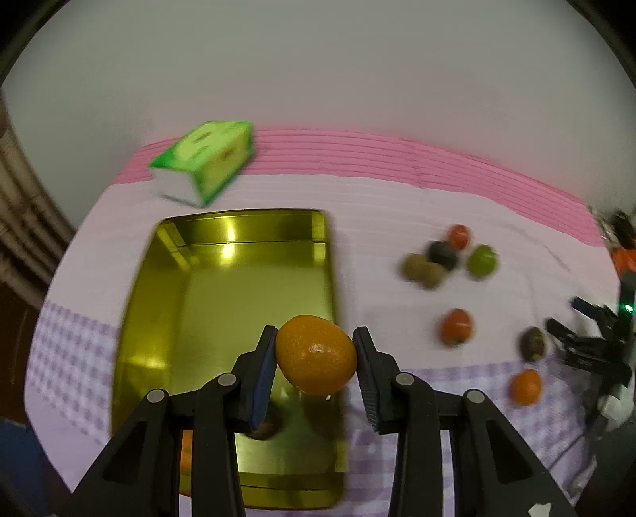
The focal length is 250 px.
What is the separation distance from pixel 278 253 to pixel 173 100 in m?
0.41

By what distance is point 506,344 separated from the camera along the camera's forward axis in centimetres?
19.6

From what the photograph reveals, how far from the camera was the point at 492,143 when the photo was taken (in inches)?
13.69

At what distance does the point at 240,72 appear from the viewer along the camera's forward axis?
0.30m

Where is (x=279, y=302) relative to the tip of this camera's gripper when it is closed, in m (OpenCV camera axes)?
(-0.033, -0.005, 0.089)

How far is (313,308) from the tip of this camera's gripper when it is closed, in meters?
0.09

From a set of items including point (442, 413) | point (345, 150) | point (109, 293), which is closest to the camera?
point (442, 413)

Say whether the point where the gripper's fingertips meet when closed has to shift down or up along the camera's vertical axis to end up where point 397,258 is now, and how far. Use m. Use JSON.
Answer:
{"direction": "up", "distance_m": 0.047}

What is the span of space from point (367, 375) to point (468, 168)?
44.1 cm

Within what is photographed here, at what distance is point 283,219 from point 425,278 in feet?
0.49

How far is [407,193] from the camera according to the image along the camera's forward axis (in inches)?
12.08

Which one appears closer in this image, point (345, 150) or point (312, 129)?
point (345, 150)

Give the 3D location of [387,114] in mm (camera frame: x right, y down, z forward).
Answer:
(126, -274, 356)

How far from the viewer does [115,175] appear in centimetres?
46.9

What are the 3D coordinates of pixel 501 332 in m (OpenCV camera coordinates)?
(0.200, 0.068, 0.204)

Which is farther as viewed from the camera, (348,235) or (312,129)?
(312,129)

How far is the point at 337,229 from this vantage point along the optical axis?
0.884 ft

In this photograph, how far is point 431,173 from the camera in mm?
336

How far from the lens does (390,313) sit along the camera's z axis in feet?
0.71

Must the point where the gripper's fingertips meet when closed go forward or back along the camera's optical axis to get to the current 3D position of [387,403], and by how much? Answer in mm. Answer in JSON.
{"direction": "back", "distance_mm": 63}

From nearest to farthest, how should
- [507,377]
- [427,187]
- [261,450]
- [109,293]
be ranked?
[261,450] < [507,377] < [109,293] < [427,187]

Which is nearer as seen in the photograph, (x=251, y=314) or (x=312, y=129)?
(x=251, y=314)

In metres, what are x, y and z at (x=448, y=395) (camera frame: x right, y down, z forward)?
(0.046, 0.044, 0.069)

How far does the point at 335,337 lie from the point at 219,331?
14.1 cm

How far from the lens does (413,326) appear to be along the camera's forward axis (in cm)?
21.0

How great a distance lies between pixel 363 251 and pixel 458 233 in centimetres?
11.5

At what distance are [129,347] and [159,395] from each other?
5.44 inches
